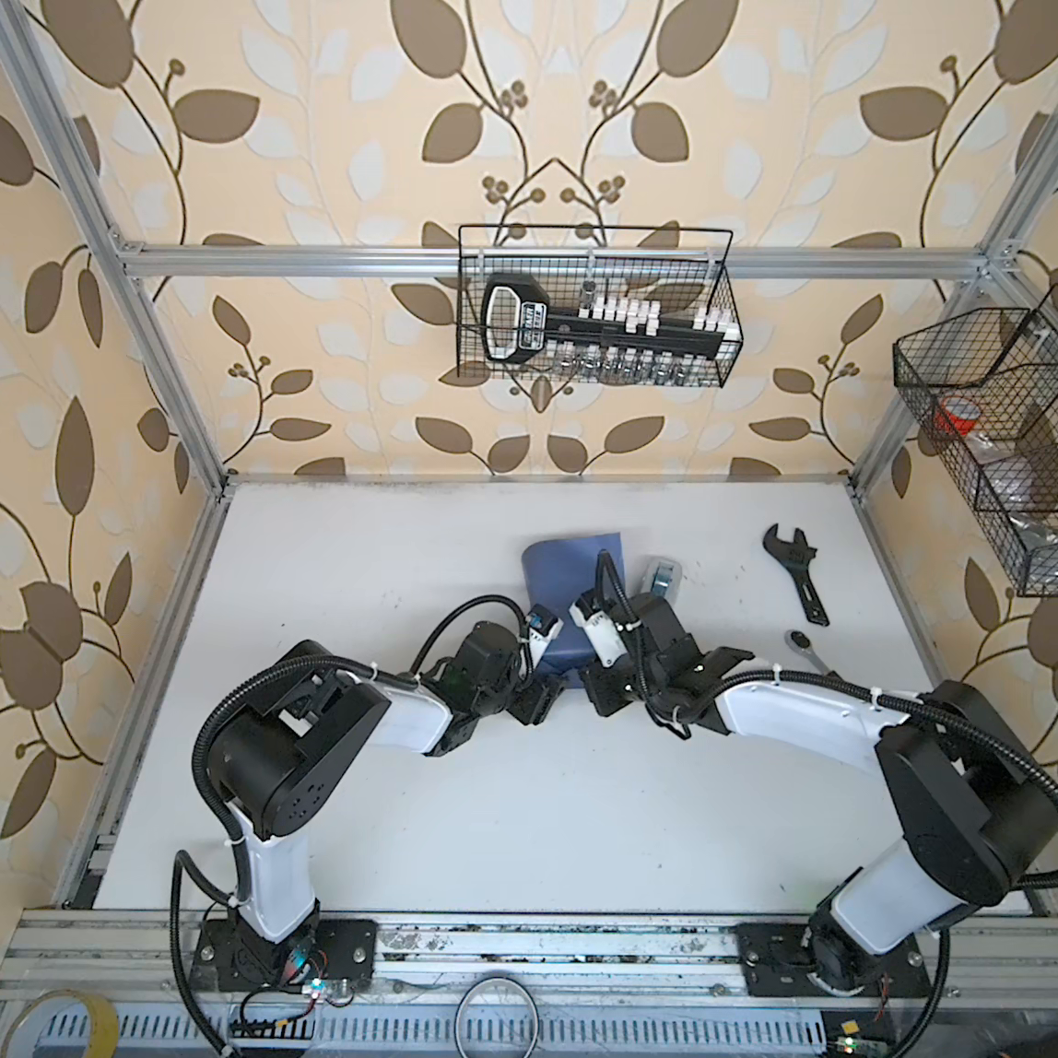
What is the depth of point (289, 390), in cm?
112.3
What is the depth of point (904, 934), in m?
0.591
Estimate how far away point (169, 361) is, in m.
1.061
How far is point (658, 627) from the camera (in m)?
0.715
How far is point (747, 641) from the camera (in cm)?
102.5
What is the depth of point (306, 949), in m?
0.672
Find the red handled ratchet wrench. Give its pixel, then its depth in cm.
(794, 638), 100.4 cm
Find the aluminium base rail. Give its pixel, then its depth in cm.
(64, 983), 74.0 cm
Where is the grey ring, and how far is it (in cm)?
(455, 1018), 72.0 cm
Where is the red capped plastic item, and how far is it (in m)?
(961, 419), 0.819 m
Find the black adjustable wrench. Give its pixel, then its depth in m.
(796, 554), 1.107 m
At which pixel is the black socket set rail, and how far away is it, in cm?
(520, 321), 85.1 cm
